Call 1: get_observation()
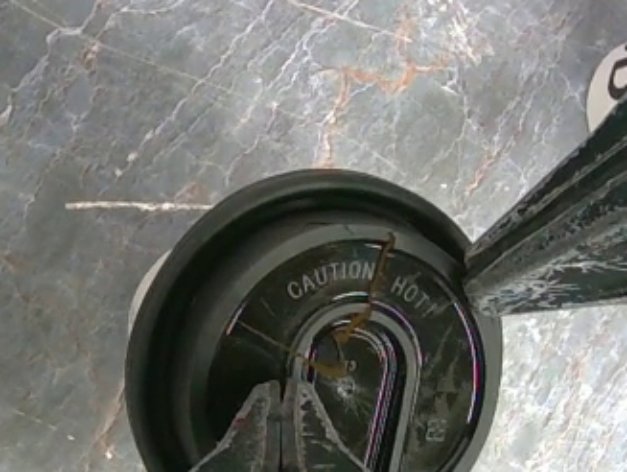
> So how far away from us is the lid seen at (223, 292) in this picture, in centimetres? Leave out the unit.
14.9
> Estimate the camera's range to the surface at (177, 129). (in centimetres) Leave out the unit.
26.7
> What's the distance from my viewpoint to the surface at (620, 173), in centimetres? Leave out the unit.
12.4
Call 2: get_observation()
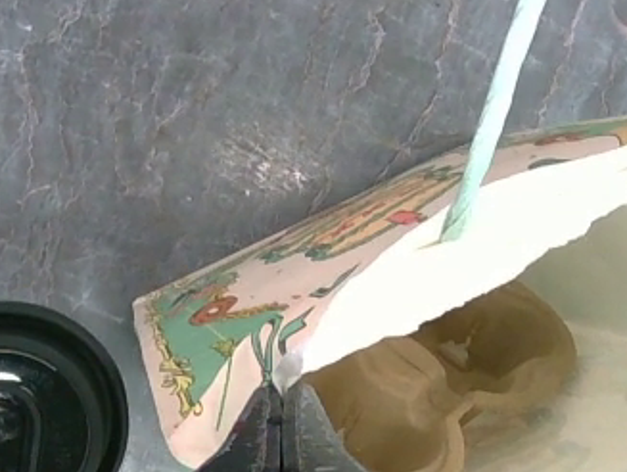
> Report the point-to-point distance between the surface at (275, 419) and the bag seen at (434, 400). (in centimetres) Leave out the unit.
20.6
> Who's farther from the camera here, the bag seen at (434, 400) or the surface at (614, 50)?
surface at (614, 50)
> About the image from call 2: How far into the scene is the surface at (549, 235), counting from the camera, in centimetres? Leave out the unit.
16.5
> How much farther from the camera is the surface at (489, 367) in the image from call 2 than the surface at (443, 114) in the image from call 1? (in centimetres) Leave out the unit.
7.3
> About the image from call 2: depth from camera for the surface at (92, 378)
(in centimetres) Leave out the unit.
25.9
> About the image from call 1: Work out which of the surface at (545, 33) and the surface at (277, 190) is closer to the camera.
surface at (277, 190)
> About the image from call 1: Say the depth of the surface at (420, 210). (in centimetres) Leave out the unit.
16.8
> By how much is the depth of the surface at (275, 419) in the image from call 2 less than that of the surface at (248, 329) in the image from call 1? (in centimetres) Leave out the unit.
3.0
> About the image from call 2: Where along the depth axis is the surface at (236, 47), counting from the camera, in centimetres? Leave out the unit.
38.8
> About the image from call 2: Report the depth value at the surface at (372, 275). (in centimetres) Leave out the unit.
16.5
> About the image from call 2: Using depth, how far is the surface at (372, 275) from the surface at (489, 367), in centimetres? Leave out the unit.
23.3
